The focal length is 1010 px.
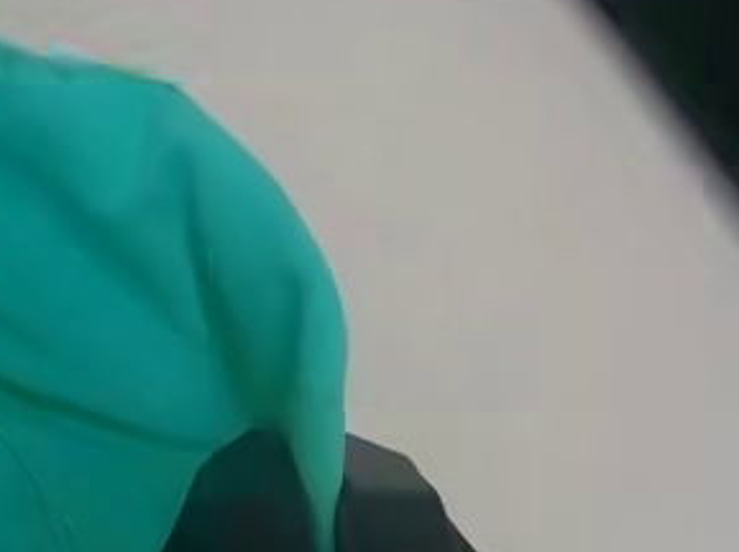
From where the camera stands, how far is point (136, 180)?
0.327 feet

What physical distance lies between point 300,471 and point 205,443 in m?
0.029

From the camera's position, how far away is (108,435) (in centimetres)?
10.6

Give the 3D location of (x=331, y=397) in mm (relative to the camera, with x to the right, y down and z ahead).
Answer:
(-4, 11, 88)

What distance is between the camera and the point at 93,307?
0.103 m

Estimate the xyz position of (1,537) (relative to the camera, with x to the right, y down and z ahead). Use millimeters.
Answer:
(-40, 29, 104)

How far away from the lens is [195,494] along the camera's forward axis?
7.6cm

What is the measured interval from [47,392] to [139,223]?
0.074 feet

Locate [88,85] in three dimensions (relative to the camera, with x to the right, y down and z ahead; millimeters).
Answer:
(-29, -20, 104)

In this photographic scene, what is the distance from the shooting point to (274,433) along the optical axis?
0.083 m

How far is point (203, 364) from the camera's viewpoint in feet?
0.343

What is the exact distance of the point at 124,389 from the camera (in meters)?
0.105

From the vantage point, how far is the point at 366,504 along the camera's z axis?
74mm

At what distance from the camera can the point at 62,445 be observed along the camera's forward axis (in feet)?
0.353
